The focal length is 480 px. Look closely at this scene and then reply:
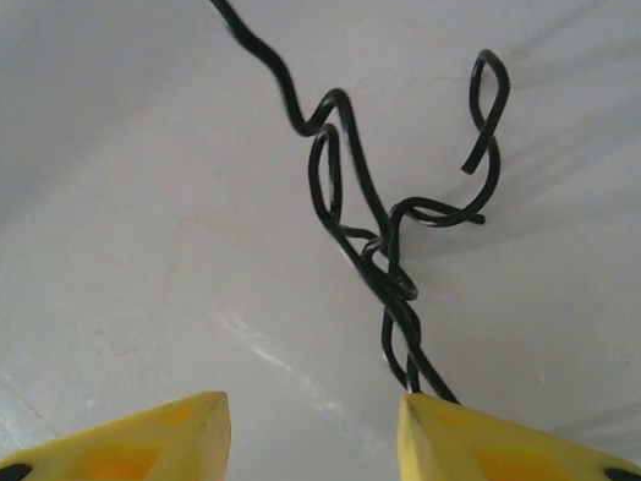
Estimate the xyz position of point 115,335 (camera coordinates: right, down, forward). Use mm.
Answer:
(-81, 38, 187)

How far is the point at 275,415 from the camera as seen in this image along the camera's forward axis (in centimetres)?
16.0

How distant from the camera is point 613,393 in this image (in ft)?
0.408

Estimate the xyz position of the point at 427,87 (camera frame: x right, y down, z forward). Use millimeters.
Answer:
(32, -46, 145)

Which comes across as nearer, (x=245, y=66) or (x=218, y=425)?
(x=218, y=425)

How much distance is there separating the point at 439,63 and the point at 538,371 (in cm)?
9.3

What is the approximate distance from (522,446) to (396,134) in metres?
0.099

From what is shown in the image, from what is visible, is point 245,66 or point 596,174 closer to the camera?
point 596,174

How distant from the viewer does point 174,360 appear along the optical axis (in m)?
0.176

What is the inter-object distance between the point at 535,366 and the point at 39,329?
19.3cm

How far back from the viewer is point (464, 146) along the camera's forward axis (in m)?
0.141

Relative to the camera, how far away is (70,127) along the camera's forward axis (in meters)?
0.200

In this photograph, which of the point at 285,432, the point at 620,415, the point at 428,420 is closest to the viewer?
the point at 428,420

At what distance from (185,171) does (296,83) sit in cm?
5.2

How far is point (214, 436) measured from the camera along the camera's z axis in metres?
0.083

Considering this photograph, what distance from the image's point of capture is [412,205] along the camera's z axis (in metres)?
0.145

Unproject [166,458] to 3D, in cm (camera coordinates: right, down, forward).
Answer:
(-2.2, 3.1, 6.6)

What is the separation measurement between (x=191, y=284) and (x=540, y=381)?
117 millimetres

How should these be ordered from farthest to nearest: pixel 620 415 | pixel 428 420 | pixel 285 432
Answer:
pixel 285 432 > pixel 620 415 > pixel 428 420

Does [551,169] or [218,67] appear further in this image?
[218,67]

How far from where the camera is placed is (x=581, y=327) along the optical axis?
0.128 metres

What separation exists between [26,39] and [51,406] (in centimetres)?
16.4

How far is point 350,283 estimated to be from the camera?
5.97 inches
